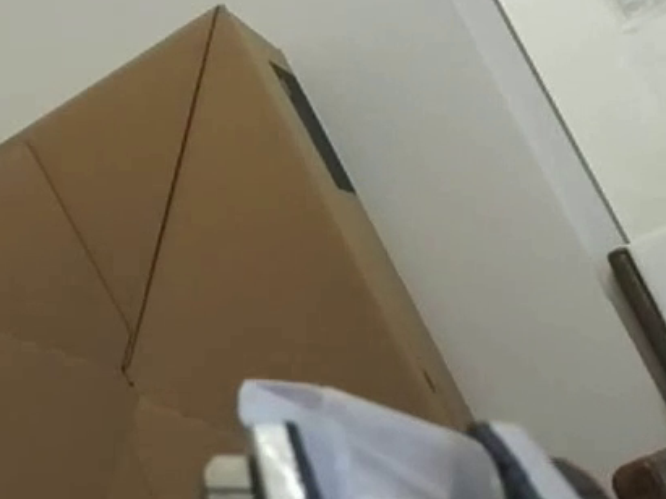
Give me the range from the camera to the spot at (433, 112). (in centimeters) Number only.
120.2
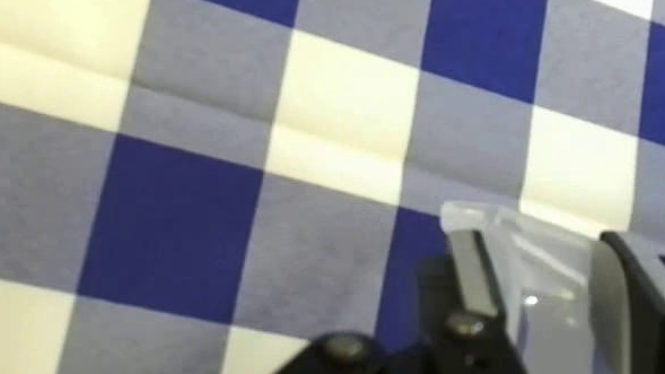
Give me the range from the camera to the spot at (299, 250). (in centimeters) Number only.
23.9
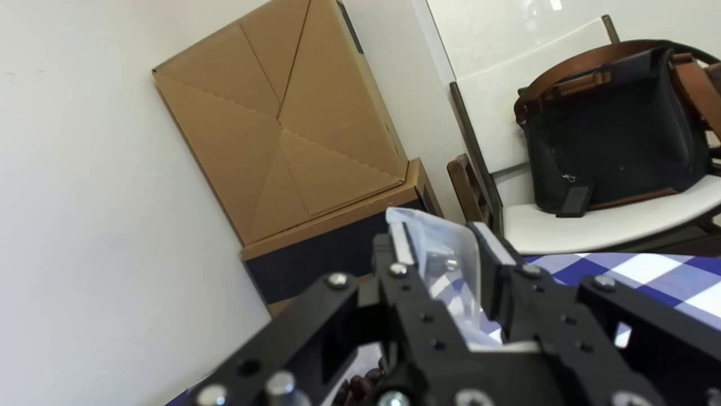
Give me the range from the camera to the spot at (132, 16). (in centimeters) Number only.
110.4
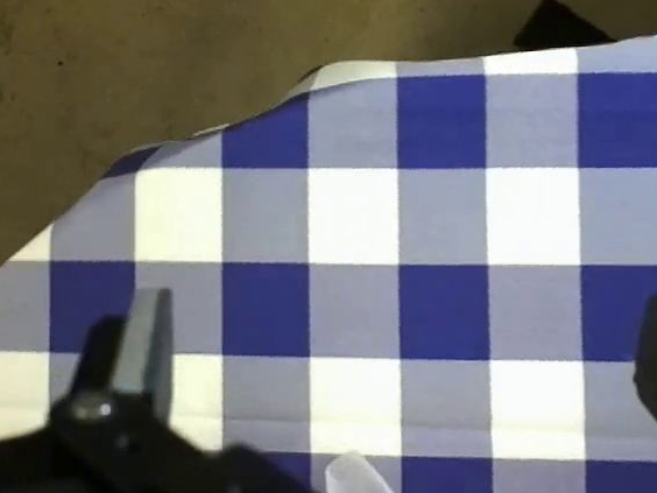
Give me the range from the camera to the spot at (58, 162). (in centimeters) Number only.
116.8
